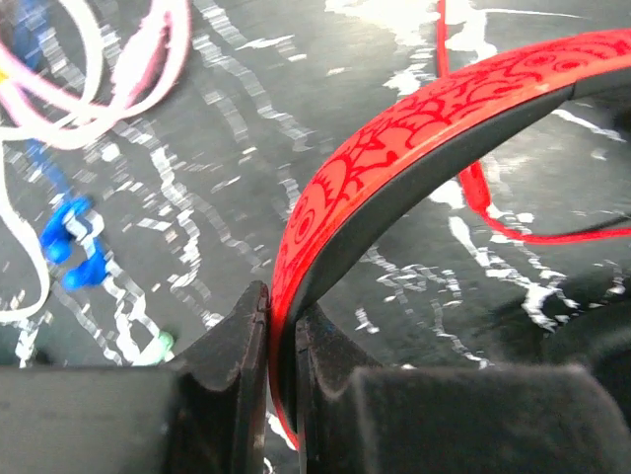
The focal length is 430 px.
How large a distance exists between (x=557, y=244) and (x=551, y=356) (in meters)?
0.05

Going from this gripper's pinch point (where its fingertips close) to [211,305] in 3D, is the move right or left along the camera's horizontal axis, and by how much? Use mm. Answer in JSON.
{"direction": "left", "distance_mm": 49}

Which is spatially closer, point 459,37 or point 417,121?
point 417,121

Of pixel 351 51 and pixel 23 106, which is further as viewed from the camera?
pixel 23 106

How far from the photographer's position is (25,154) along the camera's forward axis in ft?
0.77

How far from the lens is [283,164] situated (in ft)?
0.67

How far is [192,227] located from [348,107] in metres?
0.10

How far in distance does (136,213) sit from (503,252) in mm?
190

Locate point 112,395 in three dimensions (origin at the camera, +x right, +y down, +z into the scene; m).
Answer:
(-0.016, 0.012, 0.031)

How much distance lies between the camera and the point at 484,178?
0.19 meters

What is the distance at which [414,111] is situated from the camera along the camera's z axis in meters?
0.10

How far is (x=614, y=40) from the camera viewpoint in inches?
3.83

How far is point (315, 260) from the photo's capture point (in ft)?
0.34

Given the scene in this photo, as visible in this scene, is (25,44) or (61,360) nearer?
(25,44)

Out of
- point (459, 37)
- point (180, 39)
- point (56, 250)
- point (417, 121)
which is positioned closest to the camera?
point (417, 121)

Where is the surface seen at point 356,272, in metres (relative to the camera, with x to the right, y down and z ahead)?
(0.020, 0.018, 0.218)

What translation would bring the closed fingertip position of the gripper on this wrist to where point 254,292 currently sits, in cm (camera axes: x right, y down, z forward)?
(-0.6, -0.2, -1.9)

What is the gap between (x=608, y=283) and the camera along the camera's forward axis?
0.19 metres

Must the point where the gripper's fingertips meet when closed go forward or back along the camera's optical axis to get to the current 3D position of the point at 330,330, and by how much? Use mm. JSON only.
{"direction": "back", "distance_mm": 48}

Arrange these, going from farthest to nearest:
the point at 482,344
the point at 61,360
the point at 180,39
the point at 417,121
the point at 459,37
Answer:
1. the point at 61,360
2. the point at 482,344
3. the point at 180,39
4. the point at 459,37
5. the point at 417,121

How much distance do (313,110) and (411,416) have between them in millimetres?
175

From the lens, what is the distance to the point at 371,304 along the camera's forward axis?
223mm

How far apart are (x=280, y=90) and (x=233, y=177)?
49 mm

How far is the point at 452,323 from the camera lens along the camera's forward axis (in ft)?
0.71

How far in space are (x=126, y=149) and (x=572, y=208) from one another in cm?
21.3

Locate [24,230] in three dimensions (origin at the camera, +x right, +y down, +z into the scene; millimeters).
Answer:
(-185, -4, 257)

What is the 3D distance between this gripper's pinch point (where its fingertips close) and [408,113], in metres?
0.07
